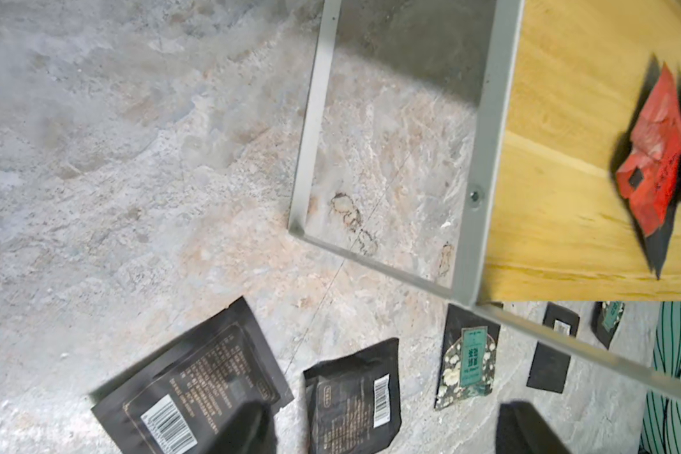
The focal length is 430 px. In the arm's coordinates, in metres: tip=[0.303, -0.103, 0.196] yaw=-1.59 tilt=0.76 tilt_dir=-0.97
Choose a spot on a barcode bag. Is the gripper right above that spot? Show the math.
Barcode bag: at (353, 394)
Going straight down, the gripper lands at: (181, 260)
Error right in the picture ≈ 0.113 m
Error up in the picture ≈ -0.112 m
Picture right, in the arm's axes = (cos(yaw), sin(yaw)) = (cos(-1.59), sin(-1.59)) = (-0.019, -1.000)
Picture up, in the arm's axes = (-sin(yaw), cos(yaw)) = (1.000, -0.019)
Move = error right × picture right + error up × picture up = 0.113 × (-0.019, -1.000) + (-0.112) × (1.000, -0.019) = (-0.114, -0.111) m
Goal = tip + move = (0.303, -0.103) + (-0.114, -0.111) = (0.189, -0.214) m
Distance to move = √((-0.114)² + (-0.111)²) = 0.159 m
Lined up (within 0.02 m)? 0.159 ≥ 0.02, so no
